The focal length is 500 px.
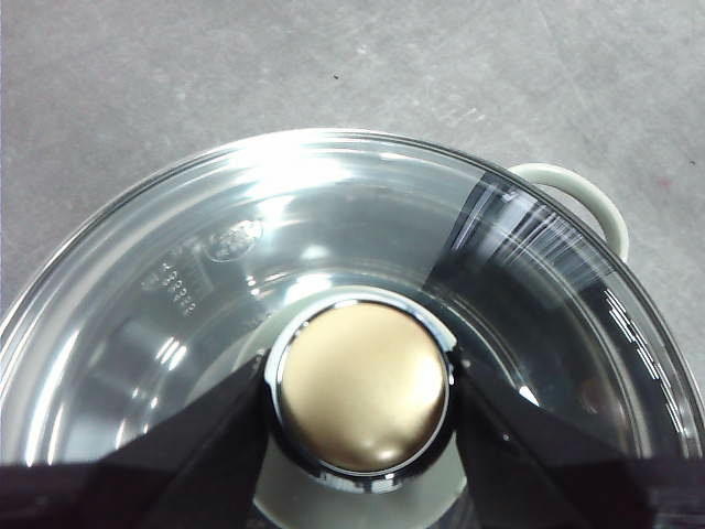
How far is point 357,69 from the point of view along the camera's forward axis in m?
0.429

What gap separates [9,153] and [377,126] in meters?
0.273

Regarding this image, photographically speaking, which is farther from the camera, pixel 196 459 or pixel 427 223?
pixel 427 223

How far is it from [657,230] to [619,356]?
251 mm

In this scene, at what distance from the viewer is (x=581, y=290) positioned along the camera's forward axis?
0.184m

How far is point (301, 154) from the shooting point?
7.23 inches

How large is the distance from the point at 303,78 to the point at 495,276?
0.295m

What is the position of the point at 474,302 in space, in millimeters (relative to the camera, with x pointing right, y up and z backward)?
(45, -15, -199)

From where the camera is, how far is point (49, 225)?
34.2 centimetres

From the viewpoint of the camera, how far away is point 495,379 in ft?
0.364

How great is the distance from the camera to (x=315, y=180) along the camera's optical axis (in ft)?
0.615

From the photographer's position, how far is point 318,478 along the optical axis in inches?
4.11

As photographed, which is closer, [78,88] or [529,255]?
[529,255]

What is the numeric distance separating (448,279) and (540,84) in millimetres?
317

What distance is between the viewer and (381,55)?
439mm

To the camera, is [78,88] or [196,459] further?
[78,88]

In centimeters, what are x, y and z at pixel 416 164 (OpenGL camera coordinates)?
(2.1, 3.8, -18.7)

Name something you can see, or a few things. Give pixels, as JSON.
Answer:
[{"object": "glass", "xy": [234, 236]}]
